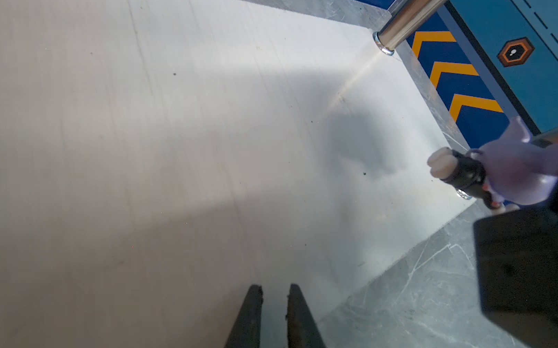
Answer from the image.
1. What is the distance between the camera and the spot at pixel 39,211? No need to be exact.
Approximately 0.08 meters.
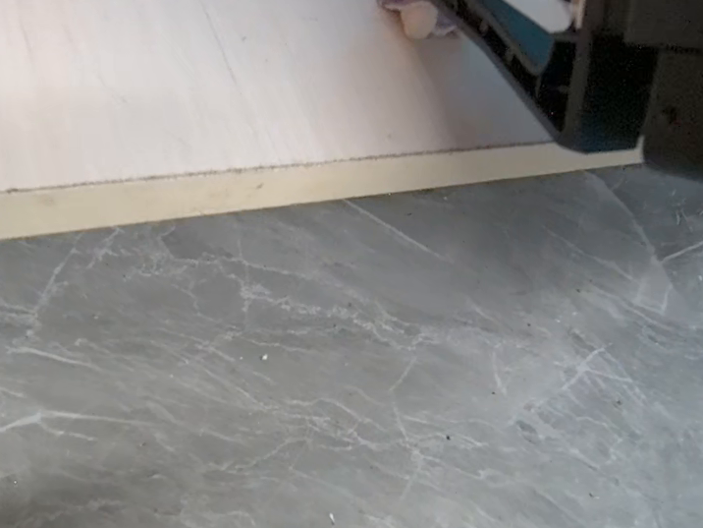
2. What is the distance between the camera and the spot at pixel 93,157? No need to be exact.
Approximately 0.15 meters.
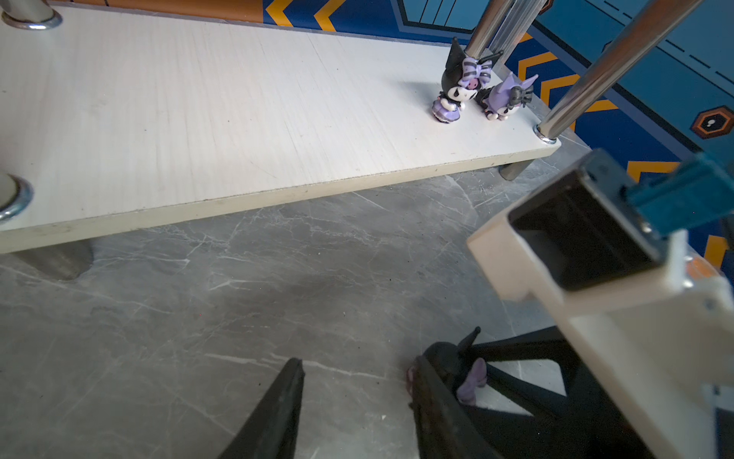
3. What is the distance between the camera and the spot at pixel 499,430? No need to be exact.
Approximately 0.11 meters.
